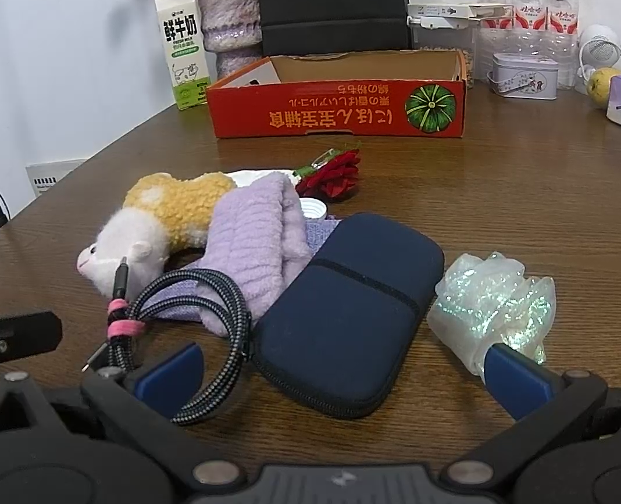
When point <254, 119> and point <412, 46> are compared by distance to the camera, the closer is point <254, 119>.
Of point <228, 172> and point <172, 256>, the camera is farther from point <228, 172>.
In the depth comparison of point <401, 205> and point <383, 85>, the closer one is point <401, 205>.
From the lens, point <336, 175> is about 35 cm away.
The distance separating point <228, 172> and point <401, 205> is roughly 18 cm.
